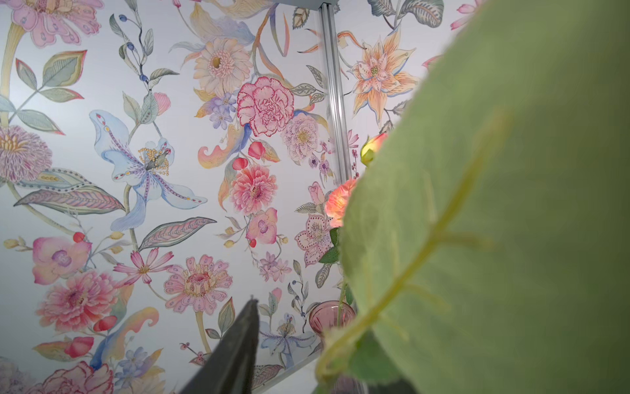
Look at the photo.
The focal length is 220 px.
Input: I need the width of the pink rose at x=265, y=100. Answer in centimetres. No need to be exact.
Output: 15 centimeters
